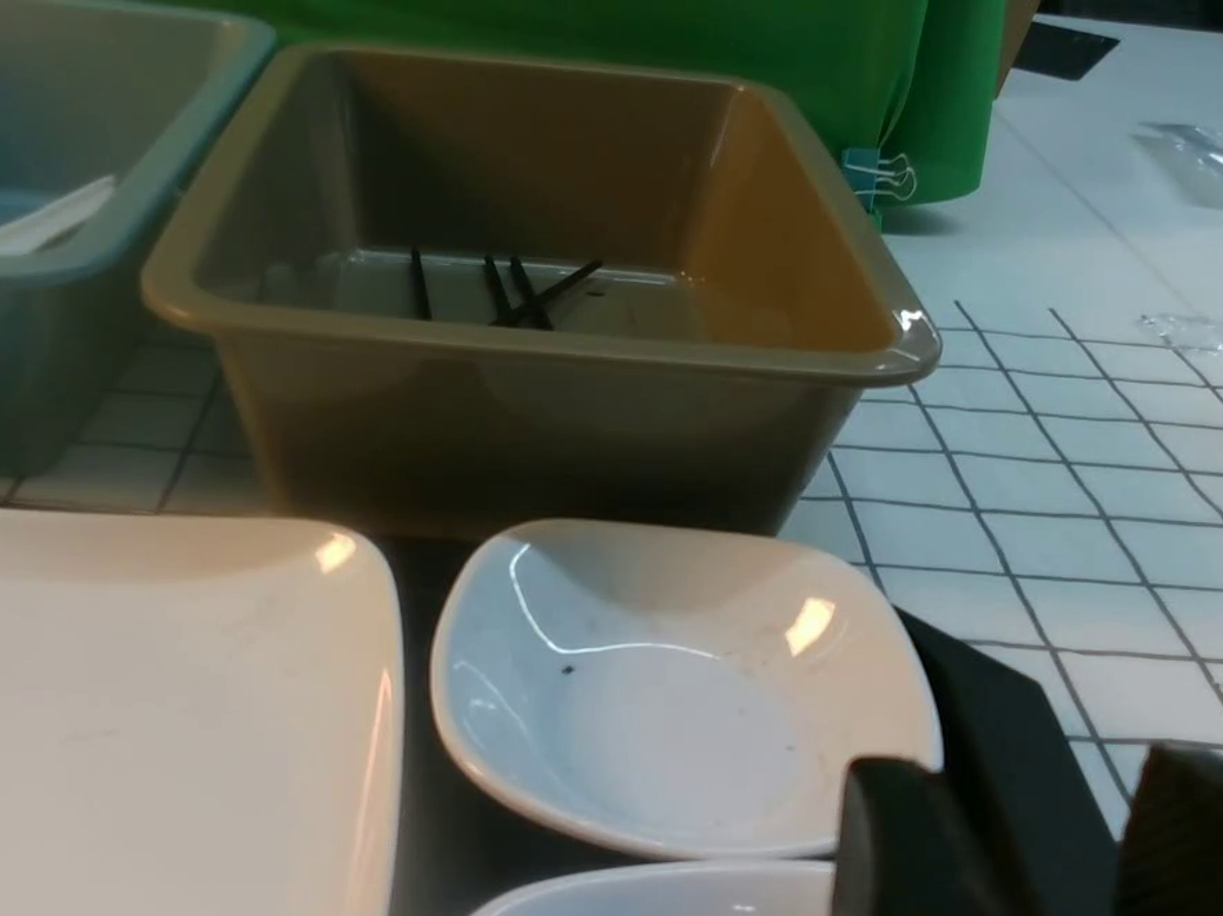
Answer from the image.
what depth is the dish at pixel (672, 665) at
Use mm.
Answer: 374 mm
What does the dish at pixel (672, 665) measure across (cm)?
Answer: 13.3 cm
